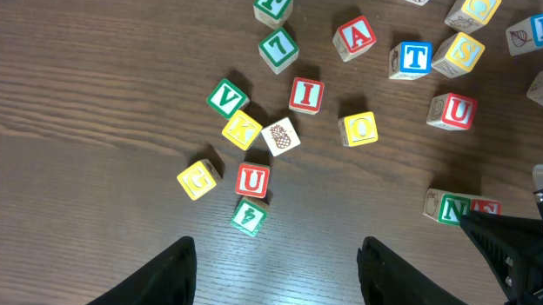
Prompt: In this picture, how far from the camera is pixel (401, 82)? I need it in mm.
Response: Somewhere near 303 mm.

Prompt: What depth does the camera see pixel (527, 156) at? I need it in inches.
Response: 11.9 in.

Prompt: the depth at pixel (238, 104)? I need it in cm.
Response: That's 27.9 cm.

